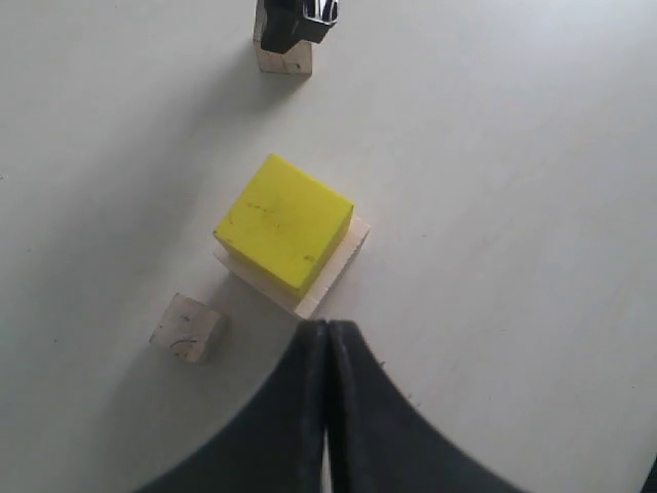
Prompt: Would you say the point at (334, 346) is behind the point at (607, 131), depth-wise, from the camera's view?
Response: Nope

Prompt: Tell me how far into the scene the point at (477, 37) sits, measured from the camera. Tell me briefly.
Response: It's roughly 48.2 cm from the lens.

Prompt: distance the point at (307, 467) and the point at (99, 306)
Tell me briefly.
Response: approx 39.4 cm

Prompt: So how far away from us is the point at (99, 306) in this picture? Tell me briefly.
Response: I'd say 41.1 cm.

